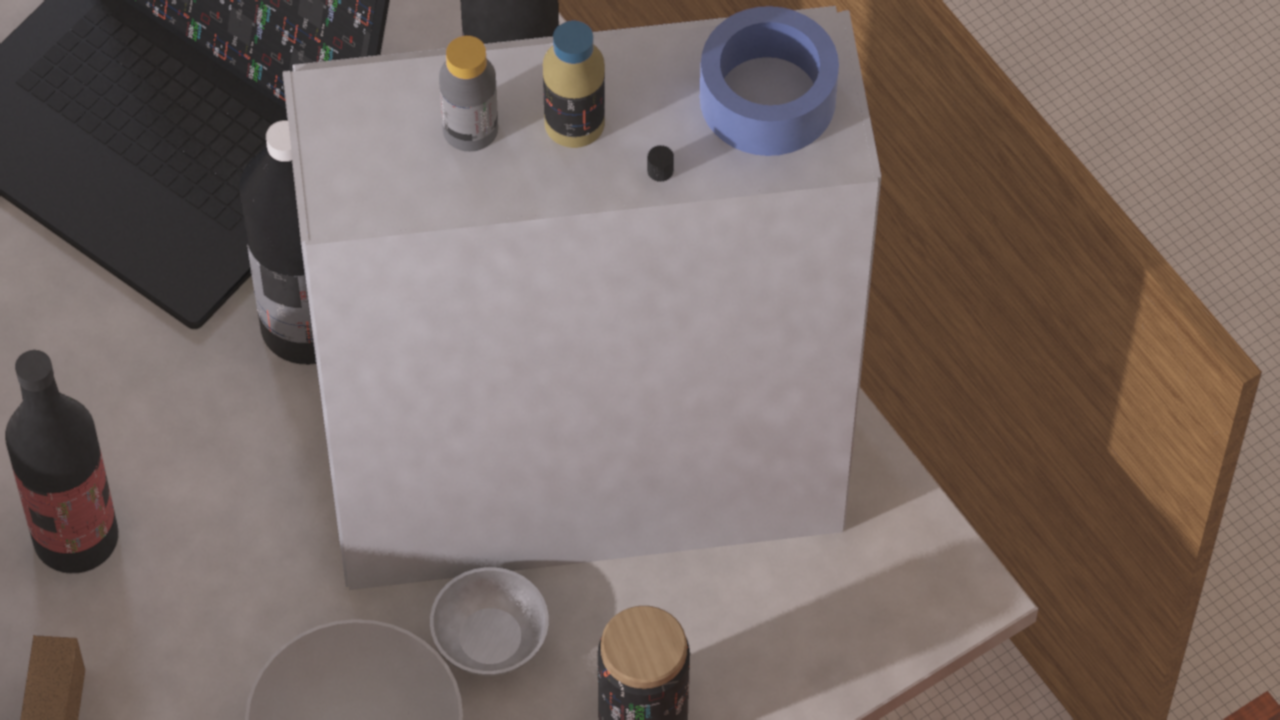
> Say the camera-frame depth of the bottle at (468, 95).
307 centimeters
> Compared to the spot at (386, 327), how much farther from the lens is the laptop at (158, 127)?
60 centimeters
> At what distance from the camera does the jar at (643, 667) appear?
339 centimeters
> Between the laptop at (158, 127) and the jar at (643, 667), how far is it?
78 centimeters
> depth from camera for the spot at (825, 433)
346 centimeters
